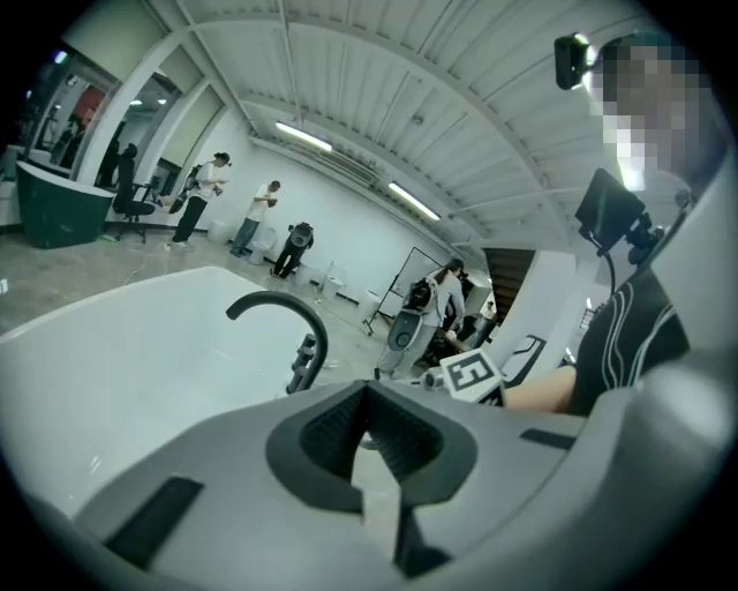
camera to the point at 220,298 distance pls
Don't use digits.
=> eighty-two centimetres
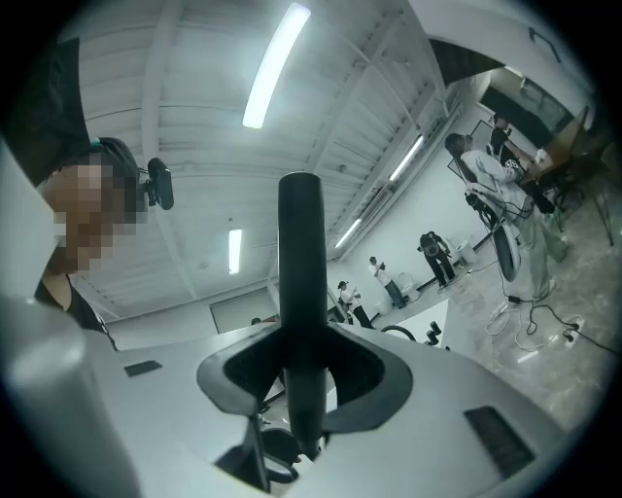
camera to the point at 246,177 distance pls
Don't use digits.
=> one hundred fifty-two centimetres
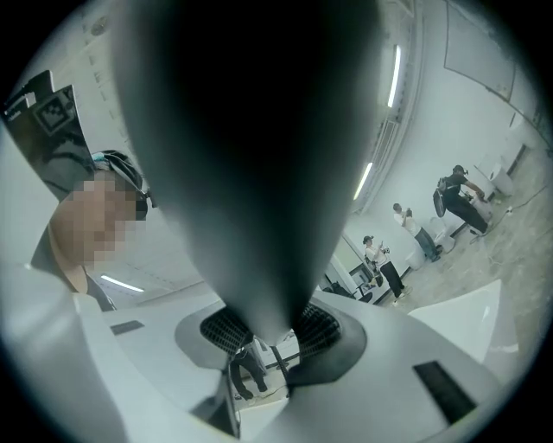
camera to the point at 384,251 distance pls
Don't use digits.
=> two hundred thirty-one centimetres
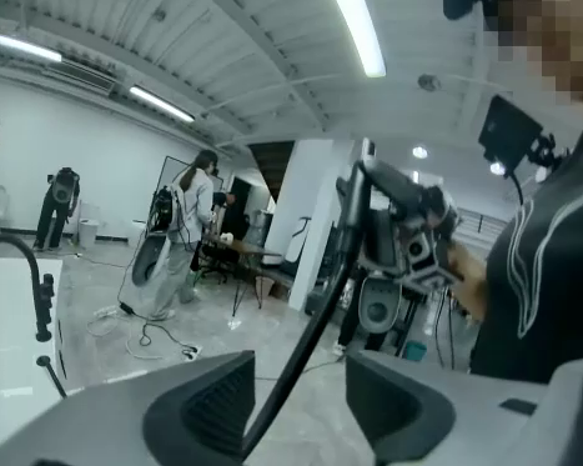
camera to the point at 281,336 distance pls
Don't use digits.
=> one hundred fifty-nine centimetres
